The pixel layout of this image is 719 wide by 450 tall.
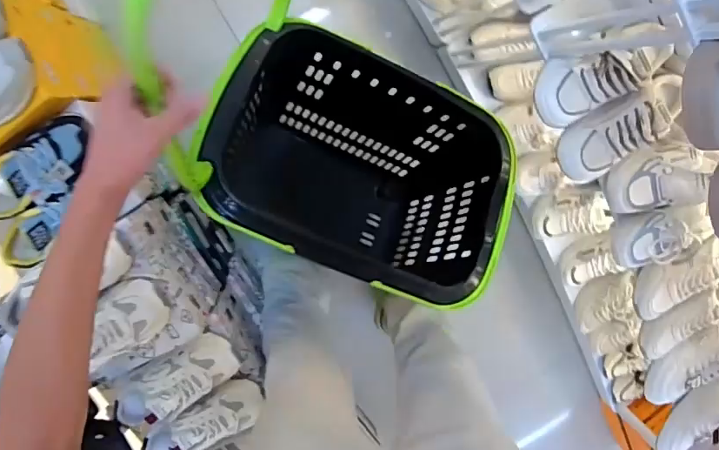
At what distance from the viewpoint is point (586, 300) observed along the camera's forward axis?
1.296m

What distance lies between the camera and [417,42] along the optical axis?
1229 millimetres

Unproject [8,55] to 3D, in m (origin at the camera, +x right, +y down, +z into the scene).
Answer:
(-0.461, -0.212, 0.565)

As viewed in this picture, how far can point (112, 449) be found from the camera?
28.92 inches

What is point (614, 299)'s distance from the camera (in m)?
1.243

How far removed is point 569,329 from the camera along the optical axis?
1.406m

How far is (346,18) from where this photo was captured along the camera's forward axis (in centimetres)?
127.1

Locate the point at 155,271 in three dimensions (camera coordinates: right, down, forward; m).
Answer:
(-0.296, 0.072, 0.738)

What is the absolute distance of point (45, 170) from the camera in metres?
0.702

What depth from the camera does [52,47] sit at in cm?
73.9

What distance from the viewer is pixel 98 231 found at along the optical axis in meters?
0.371

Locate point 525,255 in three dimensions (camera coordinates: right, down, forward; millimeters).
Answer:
(428, 83, 1334)
